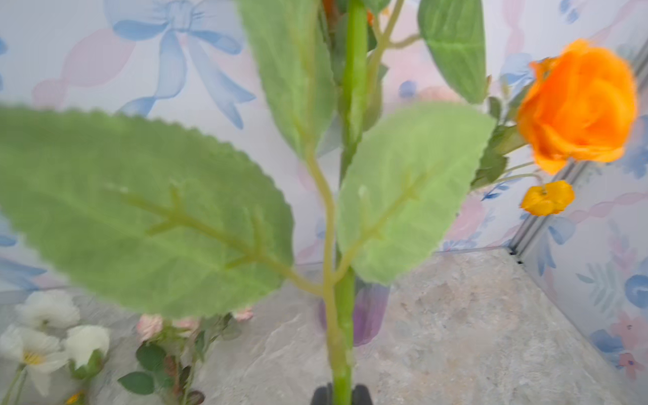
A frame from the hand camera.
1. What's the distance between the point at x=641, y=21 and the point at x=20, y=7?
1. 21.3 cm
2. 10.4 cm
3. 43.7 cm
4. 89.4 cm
4.
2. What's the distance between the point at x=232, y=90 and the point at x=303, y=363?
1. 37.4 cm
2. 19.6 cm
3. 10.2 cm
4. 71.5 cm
1.
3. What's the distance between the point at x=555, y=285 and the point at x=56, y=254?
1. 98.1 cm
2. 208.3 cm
1.
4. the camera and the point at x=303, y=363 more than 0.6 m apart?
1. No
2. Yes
1.
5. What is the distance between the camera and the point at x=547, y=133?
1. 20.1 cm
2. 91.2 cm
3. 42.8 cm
1.
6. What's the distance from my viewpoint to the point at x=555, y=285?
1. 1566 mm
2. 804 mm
2.
